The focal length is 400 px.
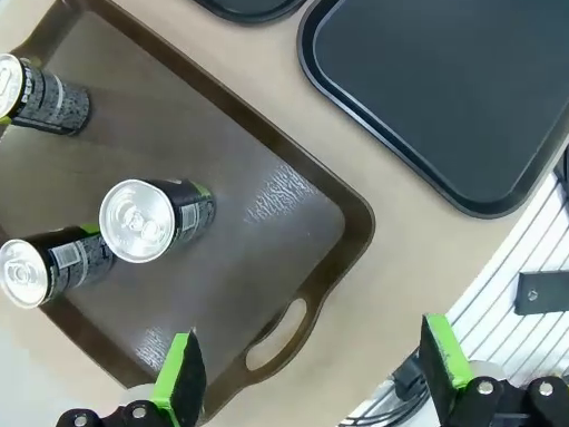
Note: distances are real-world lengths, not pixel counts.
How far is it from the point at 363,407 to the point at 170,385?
431 mm

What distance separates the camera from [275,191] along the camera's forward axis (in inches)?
13.96

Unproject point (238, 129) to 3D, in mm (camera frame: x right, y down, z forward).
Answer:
(-41, -75, 351)

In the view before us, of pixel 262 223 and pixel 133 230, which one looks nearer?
pixel 133 230

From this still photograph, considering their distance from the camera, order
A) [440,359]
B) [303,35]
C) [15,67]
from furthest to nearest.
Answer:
[303,35] → [15,67] → [440,359]

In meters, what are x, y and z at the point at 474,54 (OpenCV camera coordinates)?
(0.183, -0.155, 0.339)

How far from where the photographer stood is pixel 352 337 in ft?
1.20

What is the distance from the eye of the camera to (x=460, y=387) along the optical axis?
92 millimetres

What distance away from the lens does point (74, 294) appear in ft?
1.22

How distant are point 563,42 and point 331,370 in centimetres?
42.5

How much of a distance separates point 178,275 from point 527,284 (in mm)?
460

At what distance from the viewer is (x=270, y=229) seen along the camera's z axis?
0.36 m

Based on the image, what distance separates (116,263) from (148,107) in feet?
0.50

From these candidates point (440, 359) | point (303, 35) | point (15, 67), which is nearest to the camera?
point (440, 359)

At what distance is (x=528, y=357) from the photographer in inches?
19.98

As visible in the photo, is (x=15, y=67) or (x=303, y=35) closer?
(x=15, y=67)

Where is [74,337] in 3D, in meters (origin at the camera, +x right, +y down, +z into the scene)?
(-0.211, 0.122, 0.352)

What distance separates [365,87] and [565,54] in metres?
0.23

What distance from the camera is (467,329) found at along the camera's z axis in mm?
506

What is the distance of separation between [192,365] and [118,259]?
0.28m

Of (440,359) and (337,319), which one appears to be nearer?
(440,359)

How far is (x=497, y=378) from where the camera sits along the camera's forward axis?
91 mm

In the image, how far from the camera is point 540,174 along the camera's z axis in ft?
1.11
